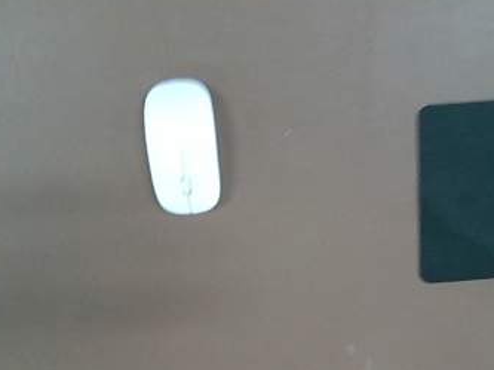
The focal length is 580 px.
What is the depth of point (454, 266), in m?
0.536
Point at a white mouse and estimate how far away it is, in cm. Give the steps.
Position in the image: (178, 104)
Opposite edges: (176, 79), (188, 213)
Size in the image = √((188 − 176)² + (213 − 79)²) = 135 px
Actual size ≈ 11.5 cm
Distance = focal length × actual size / size in the image = 580 × 11.5 / 135 = 49.4 cm
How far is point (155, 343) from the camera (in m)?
0.557
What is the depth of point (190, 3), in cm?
46.8
